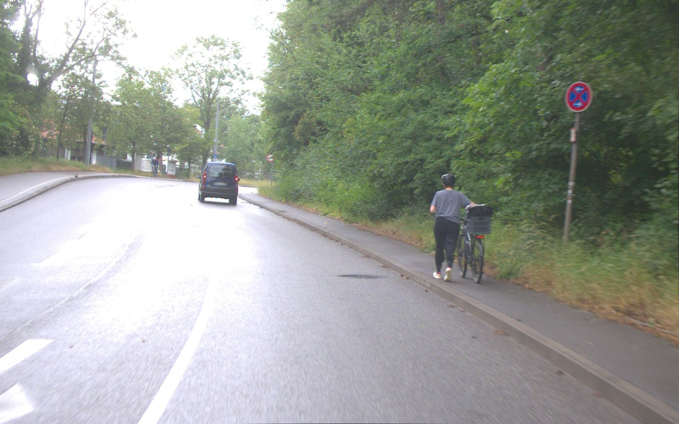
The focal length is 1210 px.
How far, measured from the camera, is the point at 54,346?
1125 centimetres

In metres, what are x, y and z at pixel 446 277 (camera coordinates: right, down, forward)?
(1.65, 1.05, 18.33)

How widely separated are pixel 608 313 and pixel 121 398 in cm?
685

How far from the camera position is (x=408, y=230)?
98.0 ft

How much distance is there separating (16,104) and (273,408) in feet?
195

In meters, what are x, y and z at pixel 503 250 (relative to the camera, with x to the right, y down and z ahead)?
(2.81, 0.71, 20.45)

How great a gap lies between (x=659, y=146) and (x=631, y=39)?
6.50ft

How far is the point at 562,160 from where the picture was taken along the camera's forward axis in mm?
19046

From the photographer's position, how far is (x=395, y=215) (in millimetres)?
35809

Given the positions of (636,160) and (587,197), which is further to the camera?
(636,160)

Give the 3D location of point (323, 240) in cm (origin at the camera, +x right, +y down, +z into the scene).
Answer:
(-33, 75, 2851)

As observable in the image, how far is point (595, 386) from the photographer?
9.37 meters

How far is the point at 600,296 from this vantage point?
566 inches

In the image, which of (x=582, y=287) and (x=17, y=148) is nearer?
(x=582, y=287)

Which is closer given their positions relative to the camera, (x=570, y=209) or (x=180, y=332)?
(x=180, y=332)

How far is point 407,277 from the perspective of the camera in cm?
1925

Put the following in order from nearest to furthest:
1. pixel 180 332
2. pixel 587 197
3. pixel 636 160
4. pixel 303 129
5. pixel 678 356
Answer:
pixel 678 356, pixel 180 332, pixel 587 197, pixel 636 160, pixel 303 129

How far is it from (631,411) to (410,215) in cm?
2391

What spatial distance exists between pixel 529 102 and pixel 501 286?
2768 mm

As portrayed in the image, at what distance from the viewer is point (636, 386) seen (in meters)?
8.82

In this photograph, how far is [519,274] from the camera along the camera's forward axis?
60.1 ft

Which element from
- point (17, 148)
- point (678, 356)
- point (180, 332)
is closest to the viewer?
point (678, 356)

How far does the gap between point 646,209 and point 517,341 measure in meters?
7.47
